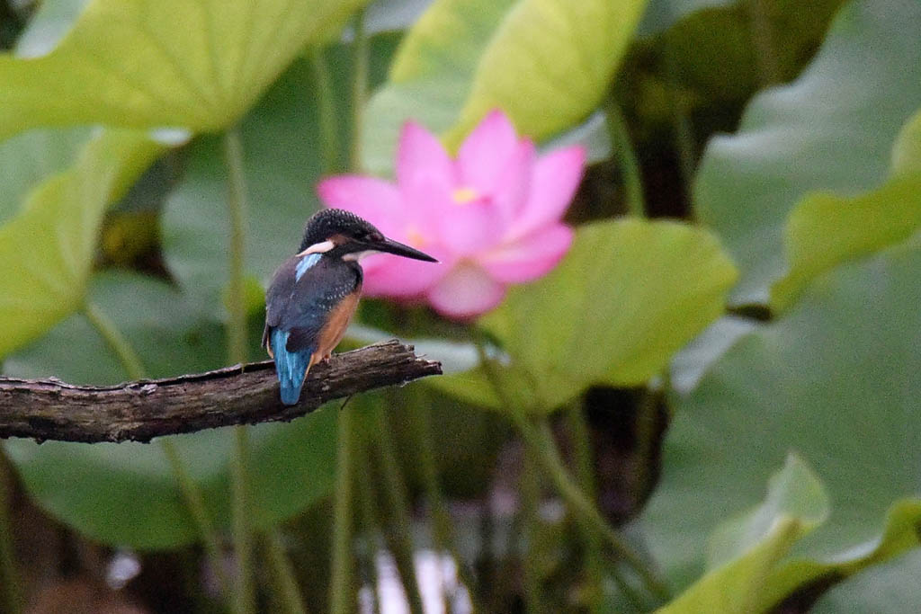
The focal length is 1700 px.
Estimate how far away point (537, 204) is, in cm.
150.3
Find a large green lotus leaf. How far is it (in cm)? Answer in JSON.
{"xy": [266, 184], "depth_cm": 201.6}
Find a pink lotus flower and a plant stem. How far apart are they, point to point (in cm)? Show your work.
Pink lotus flower: pixel (464, 216), depth ≈ 141.9 cm
Plant stem: pixel (166, 445), depth ≈ 171.1 cm
Offset in the image plane ≈ 36.7 cm
Depth offset = 171.1 - 141.9 = 29.2 cm
Straight-line distance = √(offset in the image plane² + depth offset²) = √(36.7² + 29.2²) = 46.9 cm
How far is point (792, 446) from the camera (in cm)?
163.3
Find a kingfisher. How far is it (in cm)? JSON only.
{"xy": [319, 294], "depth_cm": 99.4}
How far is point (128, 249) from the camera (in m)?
2.612
